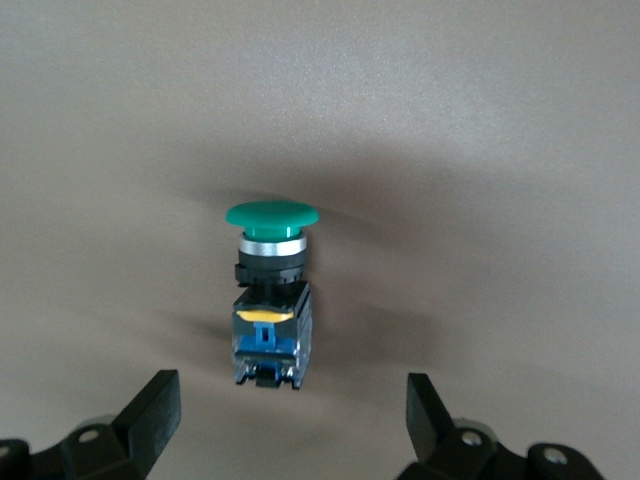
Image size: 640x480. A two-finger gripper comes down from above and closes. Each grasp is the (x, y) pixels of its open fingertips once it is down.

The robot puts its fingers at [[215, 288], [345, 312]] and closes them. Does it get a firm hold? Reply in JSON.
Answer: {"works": true}

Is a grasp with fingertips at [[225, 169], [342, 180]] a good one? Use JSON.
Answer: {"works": false, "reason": "slips"}

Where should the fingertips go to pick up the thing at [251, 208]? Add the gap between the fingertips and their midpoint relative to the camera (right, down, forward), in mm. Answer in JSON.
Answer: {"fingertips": [[223, 277], [333, 290]], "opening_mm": 52, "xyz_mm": [-21, 20, 181]}

